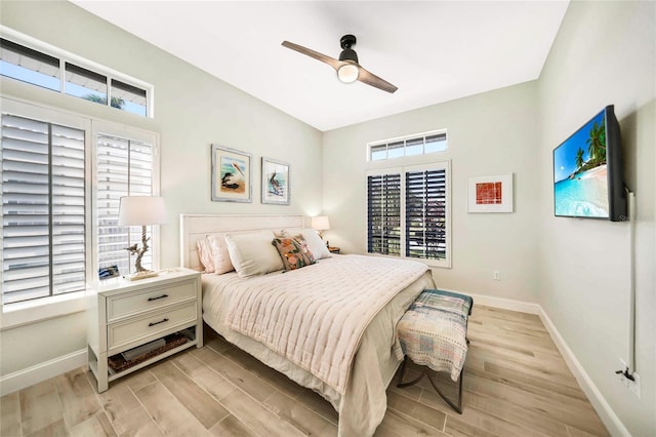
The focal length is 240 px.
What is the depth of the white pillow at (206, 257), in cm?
264.8
